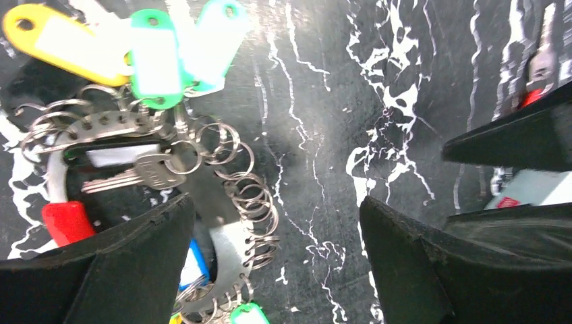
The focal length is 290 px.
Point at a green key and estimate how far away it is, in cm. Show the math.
Location: (156, 62)
Edge pixels: (130, 62), (178, 56)
Apparent size = sqrt((178 - 130)**2 + (62 - 56)**2) = 48 px
Physical size ~ 2.1 cm
Distance = focal length * physical size / apparent size = 290 * 2.1 / 48 = 12.7 cm
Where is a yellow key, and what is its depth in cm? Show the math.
Location: (42, 32)
Edge pixels: (58, 67), (77, 22)
Apparent size = sqrt((77 - 58)**2 + (67 - 22)**2) = 49 px
Physical size ~ 2.1 cm
Distance = focal length * physical size / apparent size = 290 * 2.1 / 49 = 12.4 cm
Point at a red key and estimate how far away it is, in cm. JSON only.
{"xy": [68, 224], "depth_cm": 14.2}
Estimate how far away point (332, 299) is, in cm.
23.4
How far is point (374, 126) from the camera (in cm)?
19.6
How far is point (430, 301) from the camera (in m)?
0.078
